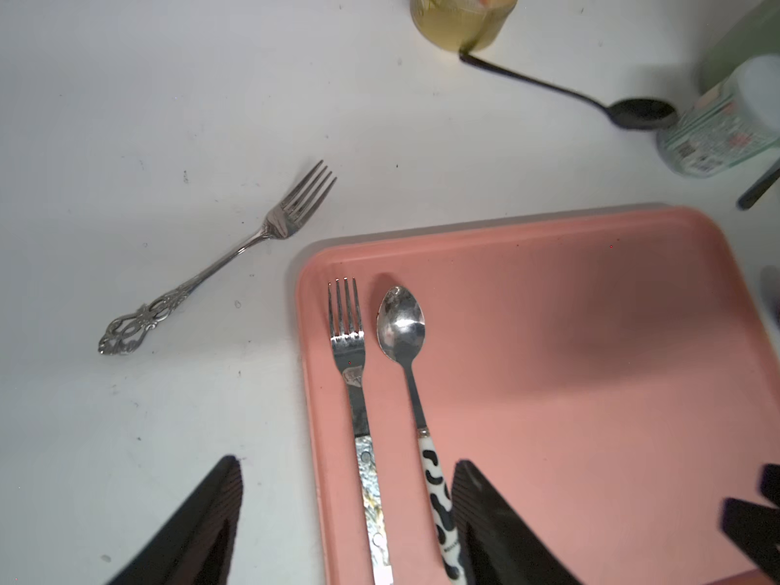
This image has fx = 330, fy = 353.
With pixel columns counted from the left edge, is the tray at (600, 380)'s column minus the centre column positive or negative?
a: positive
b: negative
a
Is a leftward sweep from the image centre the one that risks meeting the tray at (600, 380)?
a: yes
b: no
b
